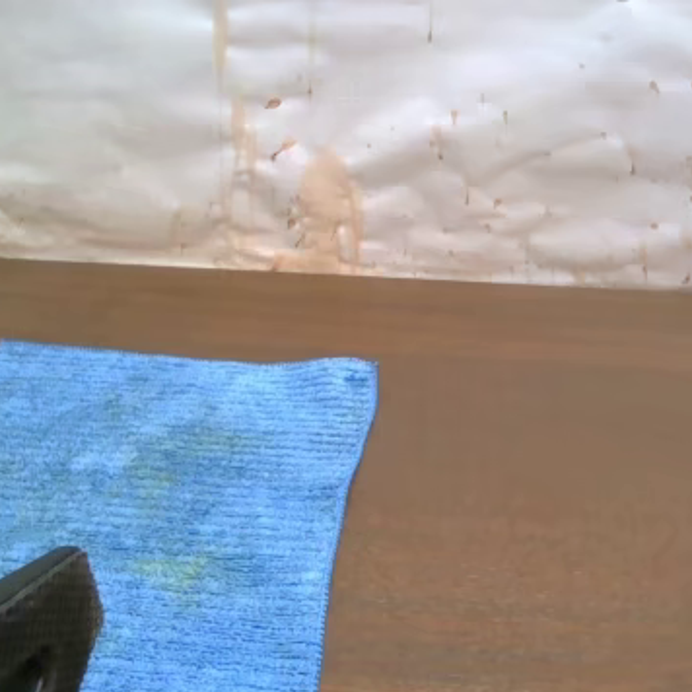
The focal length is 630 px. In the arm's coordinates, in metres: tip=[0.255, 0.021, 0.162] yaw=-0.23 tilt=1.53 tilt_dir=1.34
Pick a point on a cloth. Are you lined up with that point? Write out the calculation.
Cloth: at (168, 463)
Going straight down, the gripper lands: below the image
Error right in the image ≈ -0.138 m
Error up in the image ≈ 0.218 m
Image right, in the arm's axes = (cos(yaw), sin(yaw)) = (cos(-0.23), sin(-0.23)) = (0.974, -0.228)
Image up, in the arm's axes = (-sin(yaw), cos(yaw)) = (0.228, 0.974)
Move = error right × image right + error up × image up = -0.138 × (0.974, -0.228) + 0.218 × (0.228, 0.974) = (-0.085, 0.244) m
New position = tip + move = (0.255, 0.021) + (-0.085, 0.244) = (0.170, 0.265) m
Distance to move = √((-0.085)² + 0.244²) = 0.258 m
Lined up (within 0.02 m)? 0.258 ≥ 0.02, so no
